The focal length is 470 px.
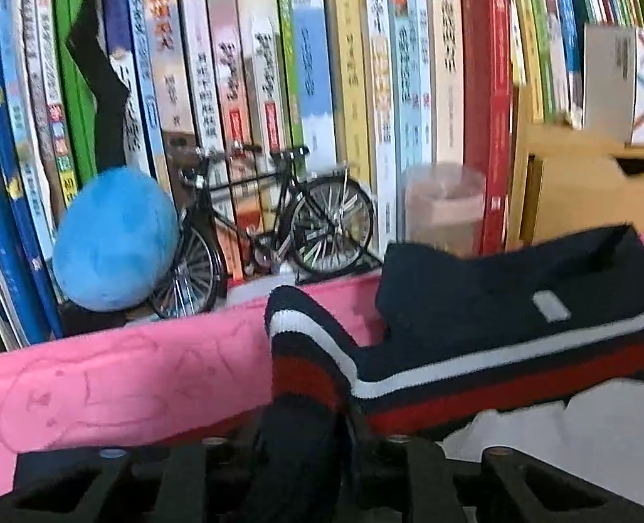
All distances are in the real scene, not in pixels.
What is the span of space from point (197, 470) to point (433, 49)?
0.286m

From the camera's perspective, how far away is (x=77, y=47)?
0.204 metres

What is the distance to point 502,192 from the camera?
0.299 m

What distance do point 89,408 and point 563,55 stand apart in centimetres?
41.9

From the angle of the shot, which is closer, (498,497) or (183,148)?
(498,497)

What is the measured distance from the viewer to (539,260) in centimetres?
24.8

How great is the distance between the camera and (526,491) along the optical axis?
0.071 metres

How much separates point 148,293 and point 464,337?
0.162 m

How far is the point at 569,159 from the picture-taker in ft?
0.959

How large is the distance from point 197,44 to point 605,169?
28.9 cm

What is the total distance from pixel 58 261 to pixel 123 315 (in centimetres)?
5.3

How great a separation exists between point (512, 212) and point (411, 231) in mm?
76

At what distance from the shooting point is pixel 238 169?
0.914ft

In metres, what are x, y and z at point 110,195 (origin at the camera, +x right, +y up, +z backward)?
(-0.103, 0.034, -0.213)

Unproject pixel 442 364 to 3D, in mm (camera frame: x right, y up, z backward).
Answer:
(46, -39, -173)

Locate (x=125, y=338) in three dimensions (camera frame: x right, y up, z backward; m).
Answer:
(-0.106, -0.040, -0.236)

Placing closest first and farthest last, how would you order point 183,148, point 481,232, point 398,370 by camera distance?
point 398,370
point 183,148
point 481,232

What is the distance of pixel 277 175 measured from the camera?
28.9 cm

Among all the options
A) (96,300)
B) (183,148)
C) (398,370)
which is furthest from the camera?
(183,148)

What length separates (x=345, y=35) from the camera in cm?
27.7

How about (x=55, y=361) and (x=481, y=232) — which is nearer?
(x=55, y=361)

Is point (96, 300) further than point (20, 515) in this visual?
Yes

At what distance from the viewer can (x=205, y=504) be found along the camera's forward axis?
69 mm
